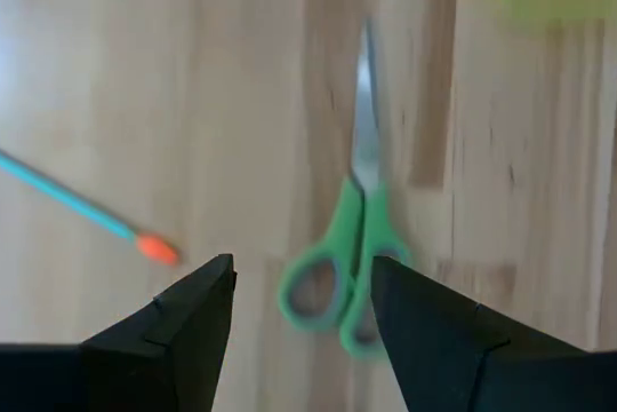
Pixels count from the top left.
L/R of the green-handled scissors at pixel 360,238 w.r.t. gripper ... right
camera range to the green-handled scissors at pixel 360,238 ... 8.3 inches
